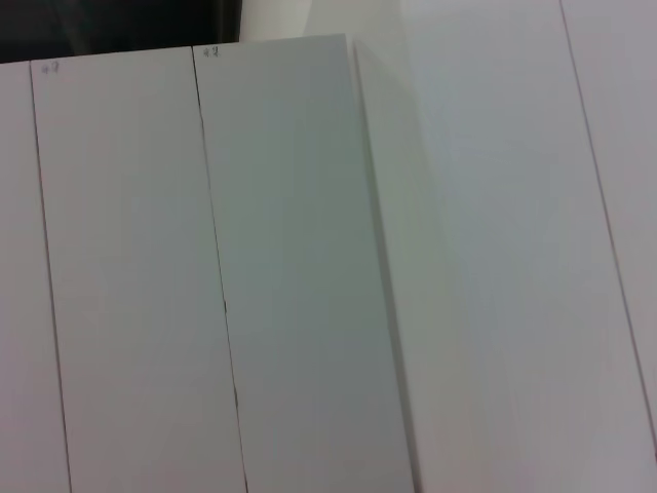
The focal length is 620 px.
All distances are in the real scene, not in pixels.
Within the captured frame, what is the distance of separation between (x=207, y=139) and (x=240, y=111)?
9.2cm

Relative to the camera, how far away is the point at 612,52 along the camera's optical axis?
0.568 meters

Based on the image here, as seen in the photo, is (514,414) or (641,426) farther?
(514,414)

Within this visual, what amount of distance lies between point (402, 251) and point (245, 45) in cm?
58.5

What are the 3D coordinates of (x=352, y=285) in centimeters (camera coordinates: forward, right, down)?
(126.1, 3.5, 7.3)

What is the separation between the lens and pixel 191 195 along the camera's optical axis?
127.2 centimetres

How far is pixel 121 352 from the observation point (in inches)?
47.38

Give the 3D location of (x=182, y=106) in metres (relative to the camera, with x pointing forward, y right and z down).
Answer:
(1.309, -0.321, -0.300)

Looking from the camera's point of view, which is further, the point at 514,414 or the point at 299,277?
the point at 299,277

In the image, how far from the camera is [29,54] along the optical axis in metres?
3.452

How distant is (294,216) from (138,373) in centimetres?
43.2

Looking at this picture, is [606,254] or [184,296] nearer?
[606,254]

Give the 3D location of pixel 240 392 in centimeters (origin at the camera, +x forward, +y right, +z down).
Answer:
(120.6, -18.3, 27.8)

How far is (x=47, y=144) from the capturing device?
1.270 meters

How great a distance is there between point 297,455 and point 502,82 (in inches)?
31.18

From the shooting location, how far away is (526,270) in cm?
74.1

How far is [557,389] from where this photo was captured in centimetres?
70.7

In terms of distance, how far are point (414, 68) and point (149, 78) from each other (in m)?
0.612

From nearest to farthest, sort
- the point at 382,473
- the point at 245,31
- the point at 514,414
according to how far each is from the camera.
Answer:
the point at 514,414 < the point at 382,473 < the point at 245,31

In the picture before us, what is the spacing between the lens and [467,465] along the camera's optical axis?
0.960 m

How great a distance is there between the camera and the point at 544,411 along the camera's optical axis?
73.7cm

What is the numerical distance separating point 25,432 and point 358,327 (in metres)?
0.657

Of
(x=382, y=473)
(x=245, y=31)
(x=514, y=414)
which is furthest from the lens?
(x=245, y=31)
